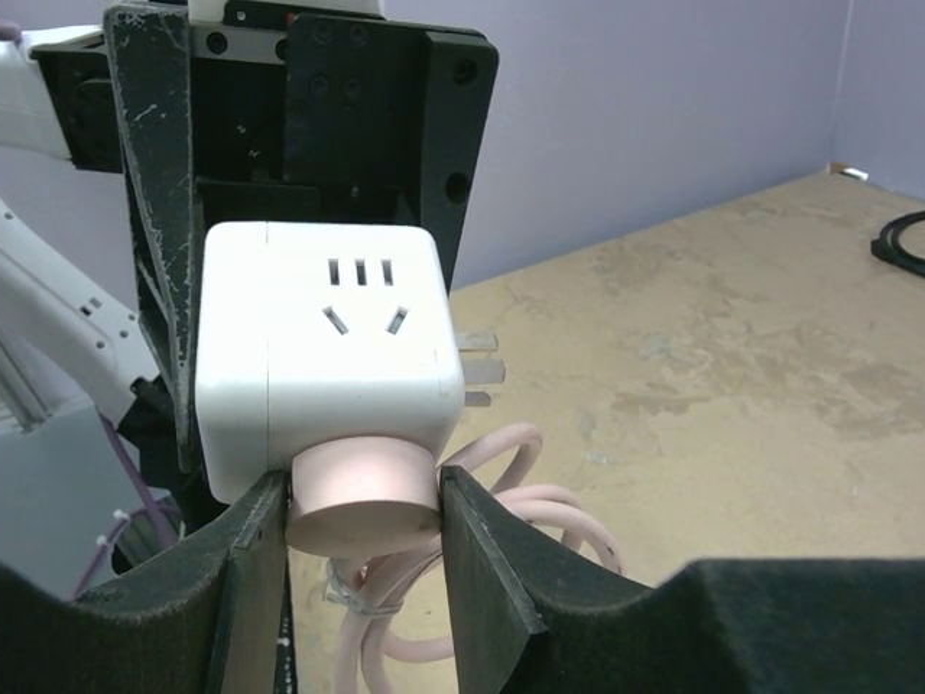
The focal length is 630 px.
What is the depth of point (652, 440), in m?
0.479
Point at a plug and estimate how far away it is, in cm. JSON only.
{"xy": [328, 369], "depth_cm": 13.0}
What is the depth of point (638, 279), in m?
0.664
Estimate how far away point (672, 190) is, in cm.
76.8
